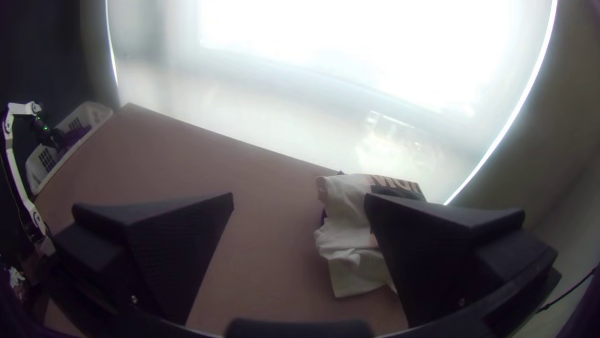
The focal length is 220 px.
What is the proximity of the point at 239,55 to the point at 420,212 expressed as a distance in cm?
71.7

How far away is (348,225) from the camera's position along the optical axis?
43.6 cm

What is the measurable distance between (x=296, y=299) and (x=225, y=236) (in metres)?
0.21

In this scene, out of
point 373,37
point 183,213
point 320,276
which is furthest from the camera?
point 373,37

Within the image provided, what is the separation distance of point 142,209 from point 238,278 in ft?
1.40

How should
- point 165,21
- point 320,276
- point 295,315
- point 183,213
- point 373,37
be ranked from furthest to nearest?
point 165,21, point 373,37, point 320,276, point 295,315, point 183,213

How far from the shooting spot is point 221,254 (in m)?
0.41

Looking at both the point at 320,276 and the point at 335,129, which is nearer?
the point at 320,276

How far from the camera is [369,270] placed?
38.5cm

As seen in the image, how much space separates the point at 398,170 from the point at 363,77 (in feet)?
1.25

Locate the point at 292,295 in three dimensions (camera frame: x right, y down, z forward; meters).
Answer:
(-0.016, 0.314, 0.366)

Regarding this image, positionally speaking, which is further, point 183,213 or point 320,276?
point 320,276

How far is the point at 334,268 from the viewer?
38.6 centimetres

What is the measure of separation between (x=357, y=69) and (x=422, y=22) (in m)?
0.24

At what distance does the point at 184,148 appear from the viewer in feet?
2.01

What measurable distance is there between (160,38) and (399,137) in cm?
100.7

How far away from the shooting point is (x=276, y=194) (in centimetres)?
55.7

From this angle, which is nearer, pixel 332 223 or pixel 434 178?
pixel 332 223

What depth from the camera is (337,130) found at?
728 mm

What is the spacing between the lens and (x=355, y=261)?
1.174ft

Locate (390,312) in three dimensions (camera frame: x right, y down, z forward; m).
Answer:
(0.205, 0.382, 0.343)

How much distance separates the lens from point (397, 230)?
7.5 cm

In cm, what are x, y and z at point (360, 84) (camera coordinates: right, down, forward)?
(18.2, -17.7, 61.3)
